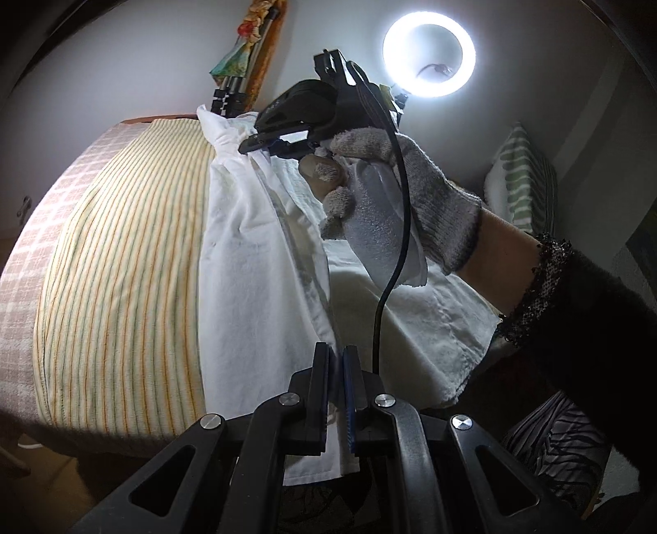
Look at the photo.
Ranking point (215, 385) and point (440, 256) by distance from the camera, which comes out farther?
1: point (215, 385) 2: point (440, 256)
2
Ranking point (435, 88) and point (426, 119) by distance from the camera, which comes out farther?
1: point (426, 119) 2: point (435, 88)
1
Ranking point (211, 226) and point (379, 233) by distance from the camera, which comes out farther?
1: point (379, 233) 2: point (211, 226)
2
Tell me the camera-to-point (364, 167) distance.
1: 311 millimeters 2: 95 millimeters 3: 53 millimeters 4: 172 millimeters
4
